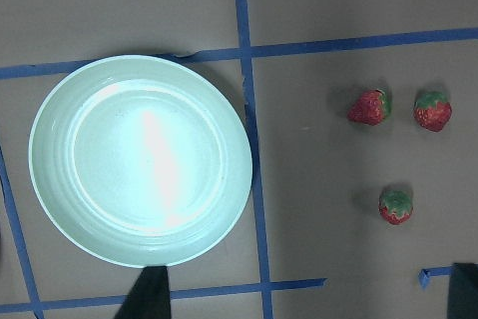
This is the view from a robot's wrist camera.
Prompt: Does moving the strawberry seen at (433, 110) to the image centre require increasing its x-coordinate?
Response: No

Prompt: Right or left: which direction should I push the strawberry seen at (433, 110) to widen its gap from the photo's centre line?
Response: Right

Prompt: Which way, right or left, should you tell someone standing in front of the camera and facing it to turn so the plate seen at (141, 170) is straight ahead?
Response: Right

